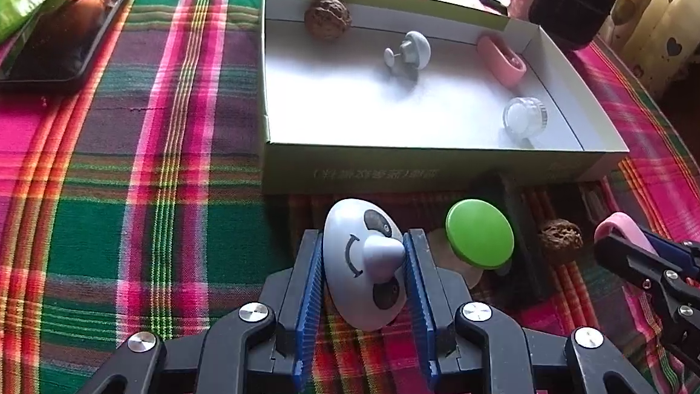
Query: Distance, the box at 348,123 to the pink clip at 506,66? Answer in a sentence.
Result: The straight-line distance between the box at 348,123 and the pink clip at 506,66 is 14.4 centimeters.
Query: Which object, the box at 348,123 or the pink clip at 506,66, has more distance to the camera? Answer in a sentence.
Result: Measured from the camera, the farther of the box at 348,123 and the pink clip at 506,66 is the pink clip.
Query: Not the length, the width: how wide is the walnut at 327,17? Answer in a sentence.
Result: The walnut at 327,17 measures 2.9 centimeters across.
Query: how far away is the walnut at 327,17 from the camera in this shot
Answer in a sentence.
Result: Along the camera's viewing axis, the walnut at 327,17 is 22.8 centimeters out.
